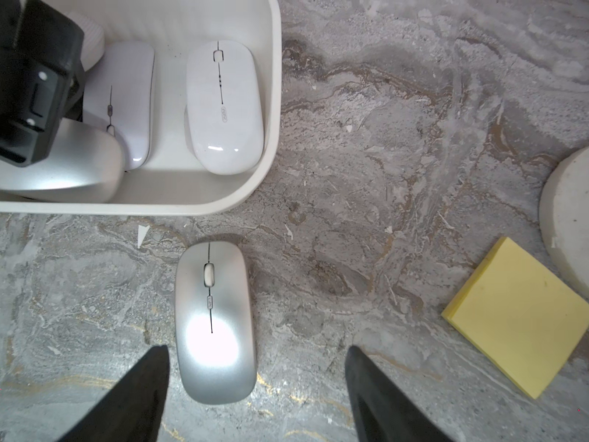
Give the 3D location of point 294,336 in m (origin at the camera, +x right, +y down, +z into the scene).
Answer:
(-0.002, 0.085, 0.198)

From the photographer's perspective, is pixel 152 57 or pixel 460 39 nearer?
pixel 152 57

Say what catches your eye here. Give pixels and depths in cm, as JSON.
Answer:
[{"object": "silver mouse", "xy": [213, 324], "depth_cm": 16.8}]

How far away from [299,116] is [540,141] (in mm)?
200

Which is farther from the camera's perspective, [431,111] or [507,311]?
[431,111]

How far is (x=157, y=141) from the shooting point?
20.1cm

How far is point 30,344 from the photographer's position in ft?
0.567

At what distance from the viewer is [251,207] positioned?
0.206 meters

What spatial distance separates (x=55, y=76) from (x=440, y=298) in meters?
0.278

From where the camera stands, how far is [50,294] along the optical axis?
17.9 cm

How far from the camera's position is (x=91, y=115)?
6.90 inches

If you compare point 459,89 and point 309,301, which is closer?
point 309,301

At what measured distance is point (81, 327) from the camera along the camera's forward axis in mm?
179

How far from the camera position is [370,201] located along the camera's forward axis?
0.217m

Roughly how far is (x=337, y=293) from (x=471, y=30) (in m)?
0.248

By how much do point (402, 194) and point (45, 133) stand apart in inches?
9.51

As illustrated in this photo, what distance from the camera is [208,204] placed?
13.6cm

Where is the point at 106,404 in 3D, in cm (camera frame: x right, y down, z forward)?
(-5.0, 4.6, 5.9)
